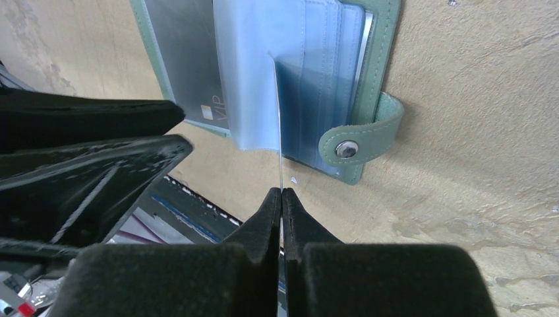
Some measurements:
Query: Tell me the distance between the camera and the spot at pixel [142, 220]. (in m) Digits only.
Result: 0.493
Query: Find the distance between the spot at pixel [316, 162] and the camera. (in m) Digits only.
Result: 0.178
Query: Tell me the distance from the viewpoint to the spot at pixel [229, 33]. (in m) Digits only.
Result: 0.148
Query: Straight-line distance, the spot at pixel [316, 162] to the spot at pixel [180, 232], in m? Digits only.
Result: 0.298
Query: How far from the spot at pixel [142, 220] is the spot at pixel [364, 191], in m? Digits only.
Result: 0.441
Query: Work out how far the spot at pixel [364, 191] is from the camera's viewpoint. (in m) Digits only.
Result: 0.176
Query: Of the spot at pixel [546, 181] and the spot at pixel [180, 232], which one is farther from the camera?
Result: spot at pixel [180, 232]
